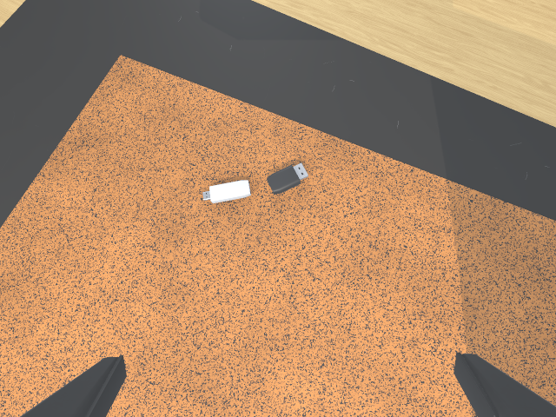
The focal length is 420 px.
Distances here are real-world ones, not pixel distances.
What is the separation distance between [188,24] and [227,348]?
33.9 cm

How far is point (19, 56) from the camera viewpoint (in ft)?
1.520

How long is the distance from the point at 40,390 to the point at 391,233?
0.321 m

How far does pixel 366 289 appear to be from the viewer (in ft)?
1.136

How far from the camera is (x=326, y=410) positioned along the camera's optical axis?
1.050 feet

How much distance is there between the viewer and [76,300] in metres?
0.367

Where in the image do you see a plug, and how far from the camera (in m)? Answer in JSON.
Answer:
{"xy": [287, 178], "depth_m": 0.375}

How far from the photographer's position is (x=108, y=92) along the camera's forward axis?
435 mm

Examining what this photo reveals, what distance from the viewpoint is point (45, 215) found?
39.6 cm

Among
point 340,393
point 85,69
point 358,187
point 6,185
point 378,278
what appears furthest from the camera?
point 85,69

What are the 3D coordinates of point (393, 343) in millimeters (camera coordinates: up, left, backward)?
(-107, -91, -331)

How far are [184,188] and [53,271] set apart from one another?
0.139 metres

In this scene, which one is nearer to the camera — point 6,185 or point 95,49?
point 6,185

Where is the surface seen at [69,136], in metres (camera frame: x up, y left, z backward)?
(0.072, 0.211, -0.422)

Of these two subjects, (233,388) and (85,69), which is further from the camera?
(85,69)

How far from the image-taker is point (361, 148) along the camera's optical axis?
38.8cm

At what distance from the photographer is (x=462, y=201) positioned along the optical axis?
0.363 metres

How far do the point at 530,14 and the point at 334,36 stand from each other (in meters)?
1.126
